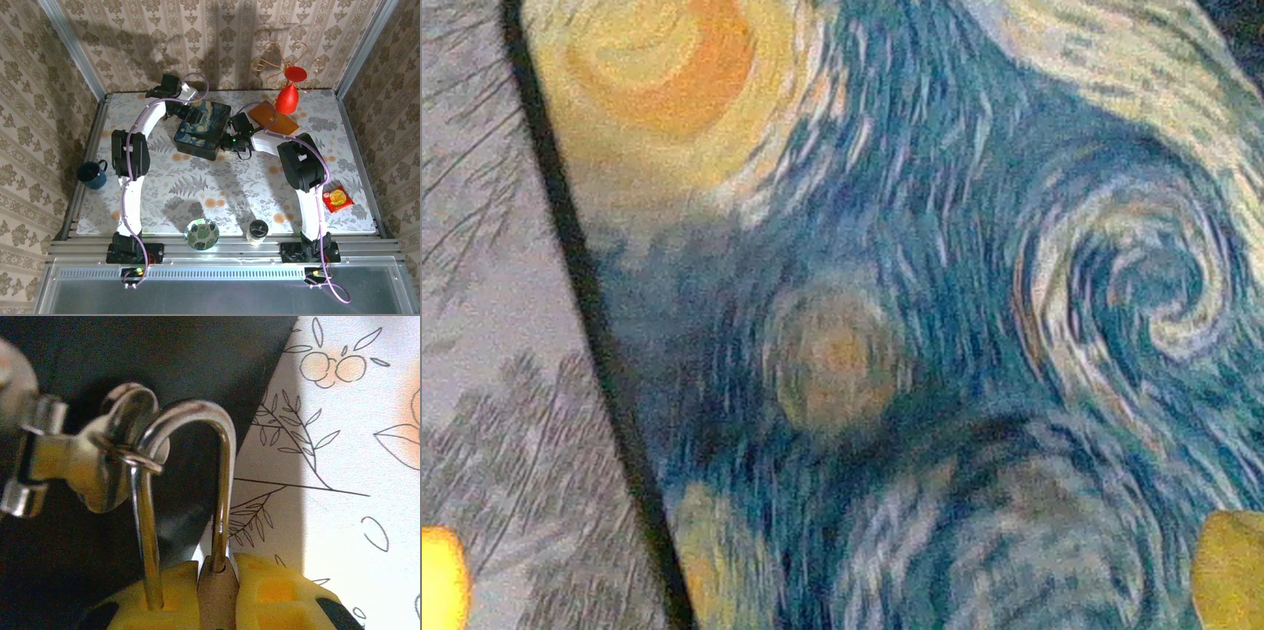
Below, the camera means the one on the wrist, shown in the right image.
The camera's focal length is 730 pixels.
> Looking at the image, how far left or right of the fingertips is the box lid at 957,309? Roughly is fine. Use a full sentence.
The horizontal offset in the image from the tool tip to the box lid at 957,309 is 18 mm to the right.
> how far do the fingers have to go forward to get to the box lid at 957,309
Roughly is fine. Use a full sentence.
The approach depth from the fingertips to the box lid at 957,309 is about 21 mm.
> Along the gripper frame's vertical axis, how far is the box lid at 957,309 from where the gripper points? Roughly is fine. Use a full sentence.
According to the wrist camera, the box lid at 957,309 sits relative to the claw's center line at 25 mm up.
